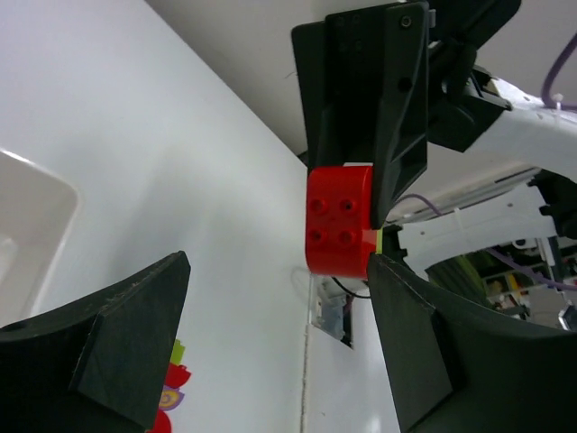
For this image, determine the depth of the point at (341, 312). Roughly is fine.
The z-distance from the camera to the point at (341, 312) is 25in.
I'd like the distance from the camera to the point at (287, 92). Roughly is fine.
From the lens, the point at (287, 92) is about 27in away.
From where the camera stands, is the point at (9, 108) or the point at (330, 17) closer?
Of the point at (9, 108) and the point at (330, 17), the camera is closer to the point at (330, 17).
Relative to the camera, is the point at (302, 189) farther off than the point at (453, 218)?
Yes.
